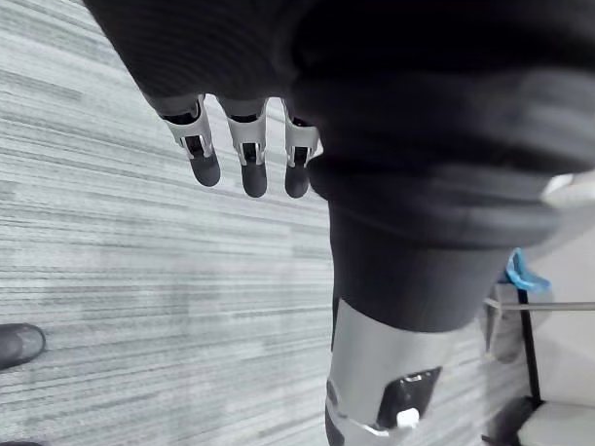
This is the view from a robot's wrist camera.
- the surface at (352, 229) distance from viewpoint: 6.6 cm
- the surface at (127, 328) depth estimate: 54.1 cm
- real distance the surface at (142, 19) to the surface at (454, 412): 148.2 cm
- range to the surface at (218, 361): 61.8 cm
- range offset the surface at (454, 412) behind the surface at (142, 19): 105.9 cm
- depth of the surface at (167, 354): 56.7 cm
